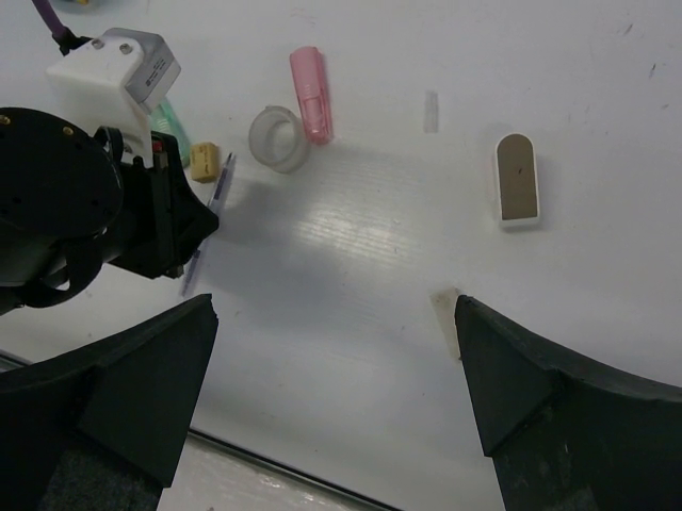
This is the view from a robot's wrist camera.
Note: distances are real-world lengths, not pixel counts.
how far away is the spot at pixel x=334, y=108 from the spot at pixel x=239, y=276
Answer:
169 mm.
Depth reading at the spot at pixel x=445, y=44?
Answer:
342 mm.
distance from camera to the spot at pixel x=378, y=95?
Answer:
353 mm.
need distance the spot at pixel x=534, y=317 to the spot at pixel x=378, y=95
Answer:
218 mm.
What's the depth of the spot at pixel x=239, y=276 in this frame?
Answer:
370 mm.
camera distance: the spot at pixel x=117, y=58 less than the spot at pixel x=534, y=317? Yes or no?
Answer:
Yes.
